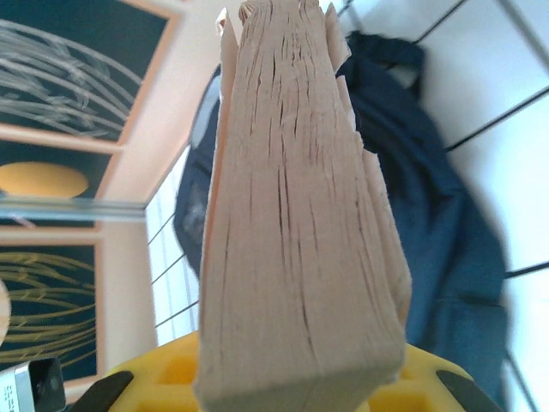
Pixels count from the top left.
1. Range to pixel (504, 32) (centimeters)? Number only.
23.5
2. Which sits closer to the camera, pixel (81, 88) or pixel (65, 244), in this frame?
pixel (81, 88)
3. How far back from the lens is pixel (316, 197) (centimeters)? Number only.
6.5
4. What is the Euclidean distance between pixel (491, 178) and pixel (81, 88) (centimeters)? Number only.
58.5
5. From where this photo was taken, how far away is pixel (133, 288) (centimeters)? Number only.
85.4
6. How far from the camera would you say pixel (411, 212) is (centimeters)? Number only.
25.4
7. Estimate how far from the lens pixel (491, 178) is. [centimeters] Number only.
23.7
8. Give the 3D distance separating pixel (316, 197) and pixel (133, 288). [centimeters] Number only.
89.2
